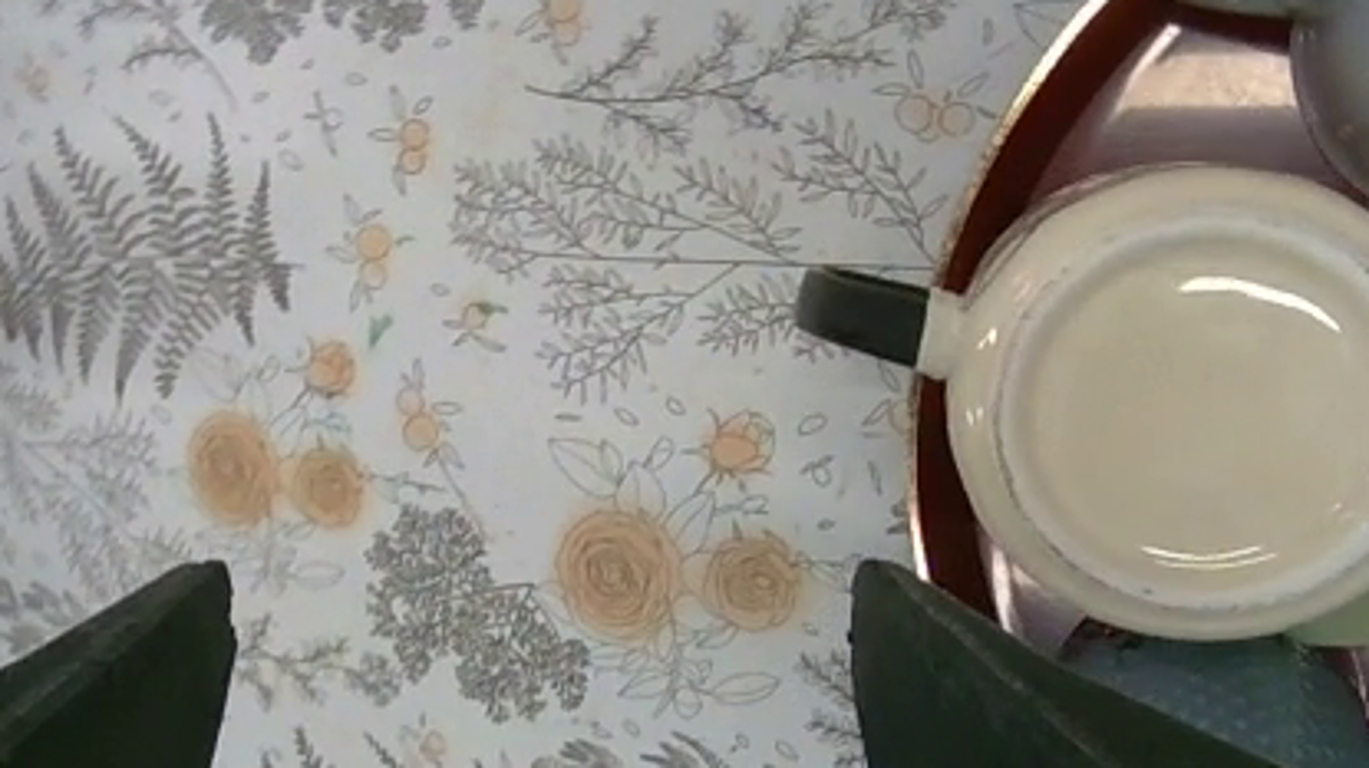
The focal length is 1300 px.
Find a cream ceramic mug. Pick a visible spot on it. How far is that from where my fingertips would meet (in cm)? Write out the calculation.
Where the fingertips would meet: at (536, 593), depth ~ 14.9 cm
Cream ceramic mug: at (1202, 370), depth ~ 21.7 cm
Forward = object depth - fingertip depth = 21.7 - 14.9 = 6.8 cm
Right of the fingertips ~ 11.1 cm
Down from the fingertips ~ -2.9 cm
Distance = sqrt(forward**2 + right**2 + down**2) = sqrt(6.8**2 + 11.1**2 + (-2.9)**2) = 13.3 cm
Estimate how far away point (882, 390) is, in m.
0.339
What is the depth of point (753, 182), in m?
0.348
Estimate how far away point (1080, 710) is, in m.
0.098
